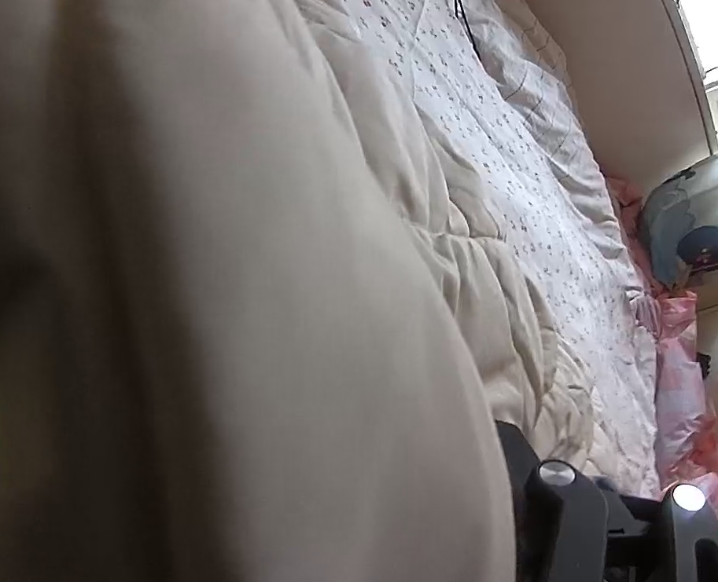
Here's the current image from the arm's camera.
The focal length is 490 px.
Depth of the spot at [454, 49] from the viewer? 56.5 cm.
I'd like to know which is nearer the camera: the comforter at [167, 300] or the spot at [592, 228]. The comforter at [167, 300].
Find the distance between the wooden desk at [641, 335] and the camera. I'd need a view that shows the wooden desk, and this one doesn't.
